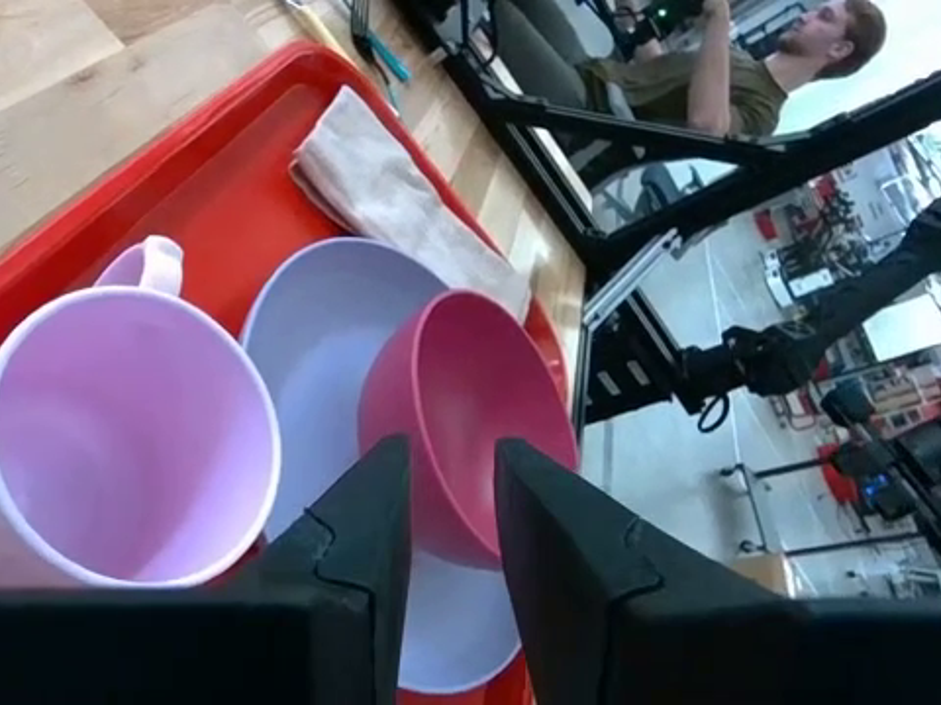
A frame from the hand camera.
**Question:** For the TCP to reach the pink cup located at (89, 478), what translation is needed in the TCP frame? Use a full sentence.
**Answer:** To land the fingertips on the pink cup located at (89, 478), translate the gripper 0.128 metres left, 0.068 metres down and 0.109 metres forward.

